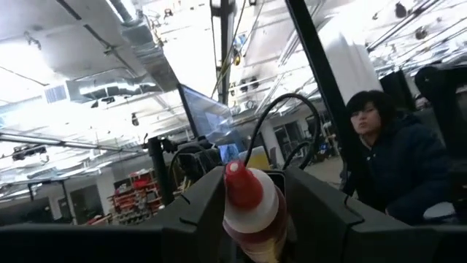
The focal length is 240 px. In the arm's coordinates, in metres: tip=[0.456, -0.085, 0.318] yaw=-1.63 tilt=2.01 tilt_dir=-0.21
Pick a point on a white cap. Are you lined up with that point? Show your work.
White cap: at (268, 201)
Going straight down, the gripper lands at: (272, 219)
Error right in the picture ≈ 0.000 m
Error up in the picture ≈ -0.009 m, after correcting for the viewing angle (in raw pixels, the point is above the landing spot)
Picture right, in the arm's axes = (cos(yaw), sin(yaw)) = (cos(-1.63), sin(-1.63)) = (-0.059, -0.998)
Picture up, in the arm's axes = (-sin(yaw), cos(yaw)) = (0.998, -0.059)
Move = error right * picture right + error up * picture up = 0.000 * (-0.059, -0.998) + (-0.009) * (0.998, -0.059) = (-0.009, 0.001) m
Goal = tip + move = (0.456, -0.085) + (-0.009, 0.001) = (0.447, -0.084) m
Length of the move = sqrt((-0.009)^2 + 0.001^2) = 0.009 m
Lined up (within 0.02 m)? 0.009 < 0.02, so yes
